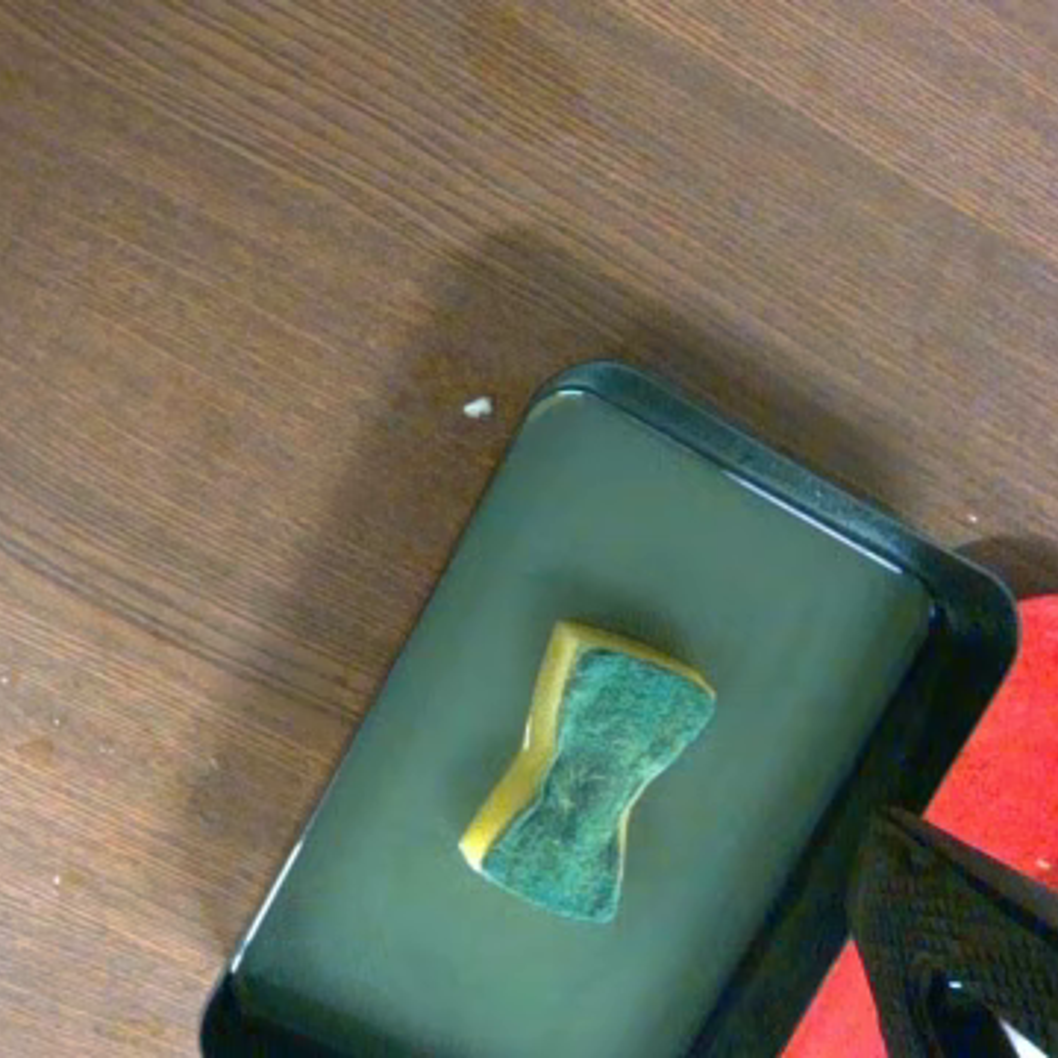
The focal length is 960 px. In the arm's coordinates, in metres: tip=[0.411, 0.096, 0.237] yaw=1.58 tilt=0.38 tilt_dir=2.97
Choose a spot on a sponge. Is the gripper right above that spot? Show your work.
Sponge: pixel (618, 700)
Where the gripper would land: (339, 569)
Error right in the picture ~ 0.094 m
Error up in the picture ~ -0.041 m
Picture right, in the arm's axes = (cos(yaw), sin(yaw)) = (cos(1.58), sin(1.58)) = (-0.009, 1.000)
Picture up, in the arm's axes = (-sin(yaw), cos(yaw)) = (-1.000, -0.009)
Move = error right * picture right + error up * picture up = 0.094 * (-0.009, 1.000) + (-0.041) * (-1.000, -0.009) = (0.040, 0.094) m
Target = tip + move = (0.411, 0.096) + (0.040, 0.094) = (0.451, 0.190) m
Distance to move = sqrt(0.040**2 + 0.094**2) = 0.102 m
Lined up (within 0.02 m)? 0.102 >= 0.02, so no
